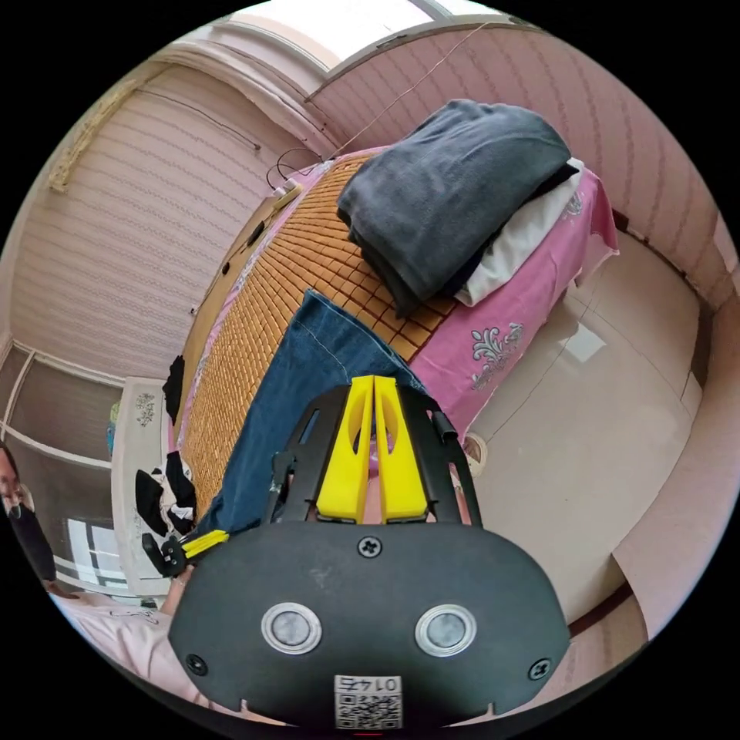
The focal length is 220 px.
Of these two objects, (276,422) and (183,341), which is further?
(183,341)

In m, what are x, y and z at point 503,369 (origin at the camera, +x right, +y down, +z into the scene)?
(0.186, -0.013, 0.271)

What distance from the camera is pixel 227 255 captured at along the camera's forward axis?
1.279 m

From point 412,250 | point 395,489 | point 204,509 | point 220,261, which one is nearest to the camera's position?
point 395,489

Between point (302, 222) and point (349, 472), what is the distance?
0.763 metres

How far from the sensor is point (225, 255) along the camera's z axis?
1.362 meters

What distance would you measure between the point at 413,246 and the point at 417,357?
0.123 m

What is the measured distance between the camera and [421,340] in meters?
0.248

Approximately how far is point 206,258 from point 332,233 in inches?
63.74

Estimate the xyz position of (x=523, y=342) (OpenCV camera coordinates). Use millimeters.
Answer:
(216, -51, 260)

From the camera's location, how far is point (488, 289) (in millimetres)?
200

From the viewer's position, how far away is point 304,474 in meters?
0.068

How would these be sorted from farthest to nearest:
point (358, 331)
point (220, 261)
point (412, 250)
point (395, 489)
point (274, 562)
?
1. point (220, 261)
2. point (358, 331)
3. point (412, 250)
4. point (395, 489)
5. point (274, 562)

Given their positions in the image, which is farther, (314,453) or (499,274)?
(499,274)

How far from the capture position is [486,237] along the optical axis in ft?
0.556

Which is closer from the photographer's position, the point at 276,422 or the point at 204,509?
the point at 276,422

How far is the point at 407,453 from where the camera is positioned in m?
0.076

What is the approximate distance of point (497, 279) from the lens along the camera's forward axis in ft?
0.642

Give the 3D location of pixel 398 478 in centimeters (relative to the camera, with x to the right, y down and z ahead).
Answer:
(0.9, 3.3, 6.8)

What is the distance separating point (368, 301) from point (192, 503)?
114.5 cm

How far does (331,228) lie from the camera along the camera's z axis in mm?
447

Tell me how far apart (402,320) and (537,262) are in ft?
0.630

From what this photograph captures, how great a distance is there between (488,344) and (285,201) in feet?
3.572
